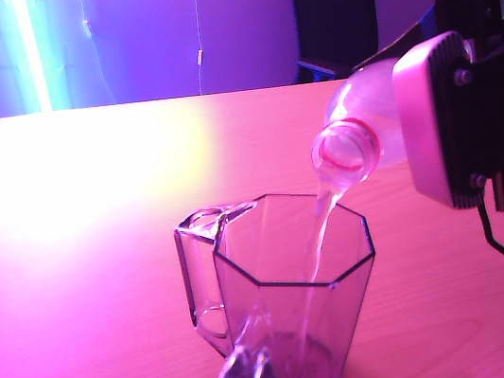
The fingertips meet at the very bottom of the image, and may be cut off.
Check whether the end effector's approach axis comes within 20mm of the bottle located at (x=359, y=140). nope
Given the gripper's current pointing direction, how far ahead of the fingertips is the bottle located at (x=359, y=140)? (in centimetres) 13.8cm along the approach axis.
